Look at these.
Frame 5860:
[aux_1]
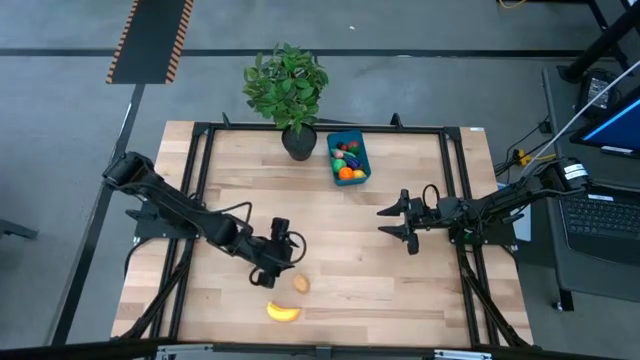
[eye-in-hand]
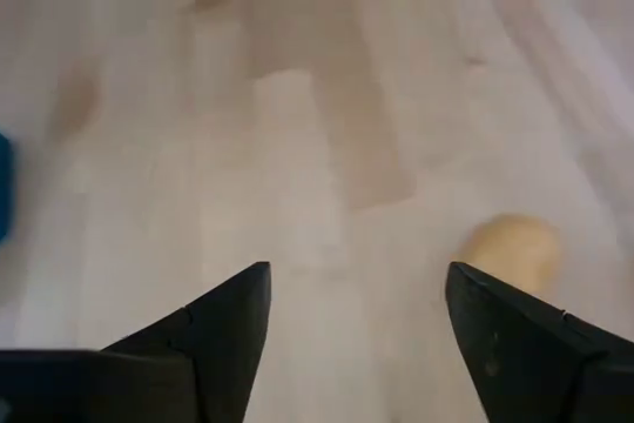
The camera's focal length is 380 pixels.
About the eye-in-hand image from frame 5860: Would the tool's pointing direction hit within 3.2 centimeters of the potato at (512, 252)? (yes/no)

No.

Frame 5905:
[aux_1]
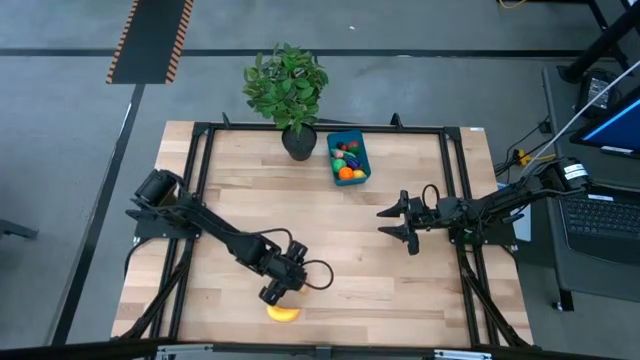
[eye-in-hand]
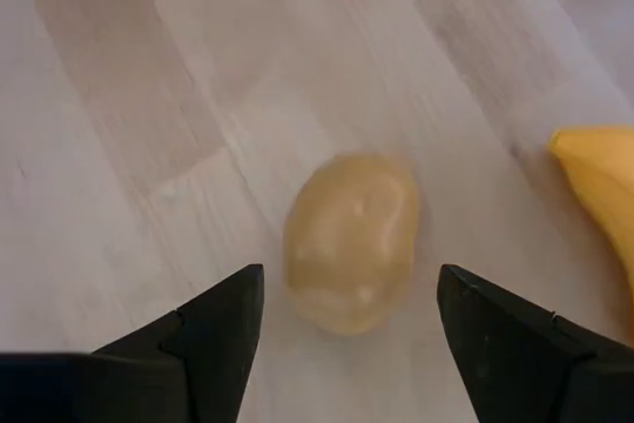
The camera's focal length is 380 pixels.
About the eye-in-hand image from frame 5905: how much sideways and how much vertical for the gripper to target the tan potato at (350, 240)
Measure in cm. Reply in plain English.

I'd say 0.1 centimeters left and 1.2 centimeters up.

